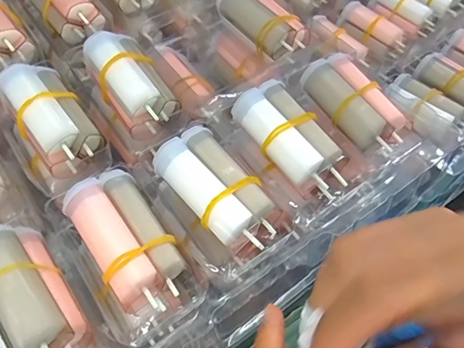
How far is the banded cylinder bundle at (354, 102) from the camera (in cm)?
24.7
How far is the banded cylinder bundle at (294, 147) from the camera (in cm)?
22.9
